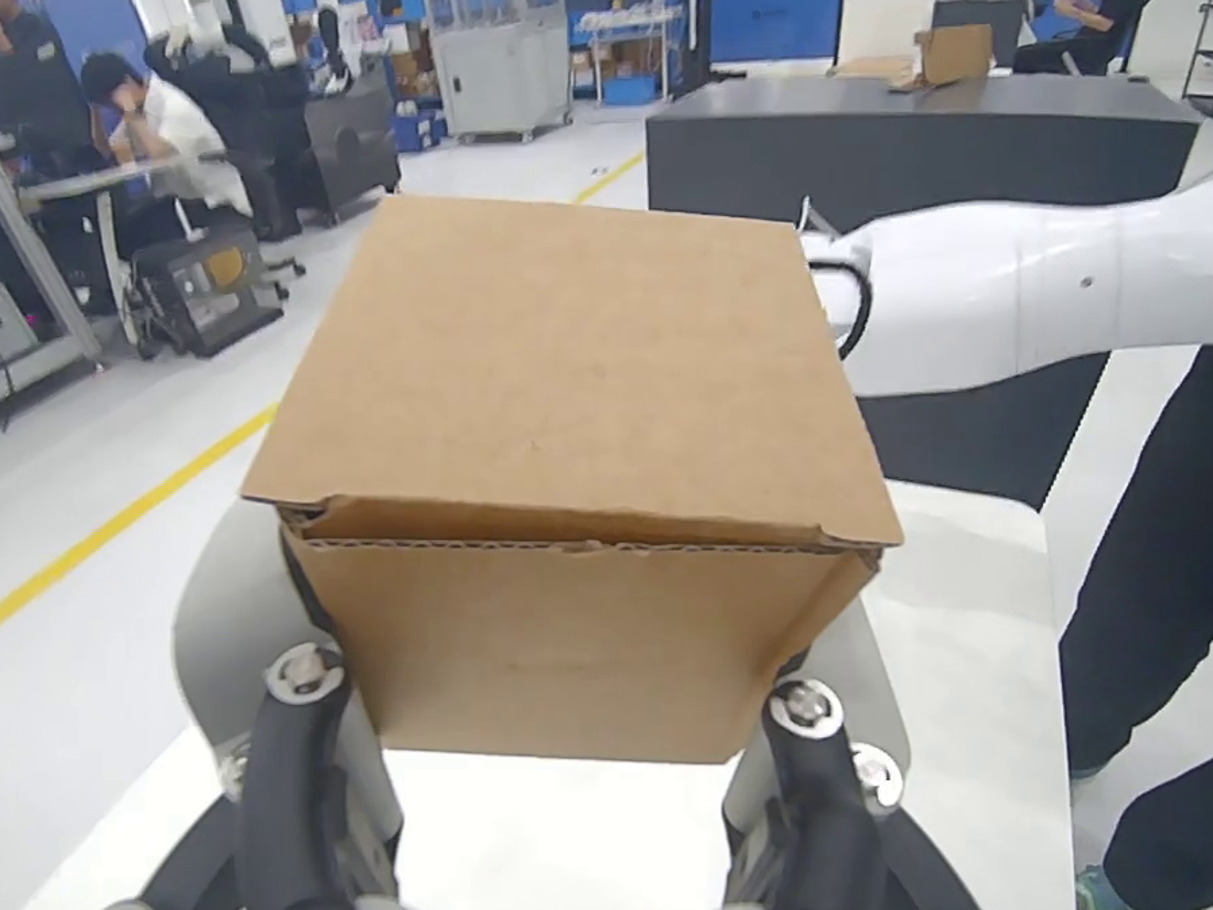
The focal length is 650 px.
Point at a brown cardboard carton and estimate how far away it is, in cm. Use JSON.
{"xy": [574, 479], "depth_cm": 8.1}
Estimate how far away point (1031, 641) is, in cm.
45.9
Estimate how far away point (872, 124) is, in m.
0.879
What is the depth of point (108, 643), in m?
1.526
